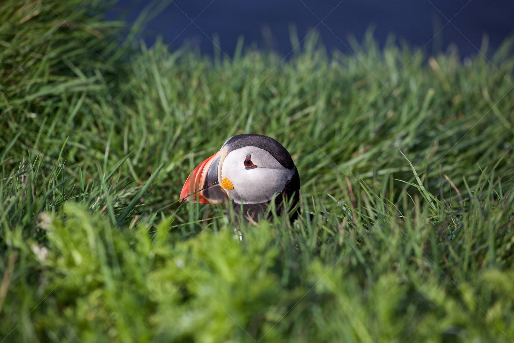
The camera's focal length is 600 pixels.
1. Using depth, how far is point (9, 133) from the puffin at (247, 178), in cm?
23.8 centimeters
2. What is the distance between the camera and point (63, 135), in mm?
544 millimeters
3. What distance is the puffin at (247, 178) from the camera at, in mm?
425 millimeters
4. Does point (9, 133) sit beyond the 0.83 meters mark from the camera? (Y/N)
N
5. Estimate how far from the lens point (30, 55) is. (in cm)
57.4 centimeters
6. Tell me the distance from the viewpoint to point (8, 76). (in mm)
557 millimeters
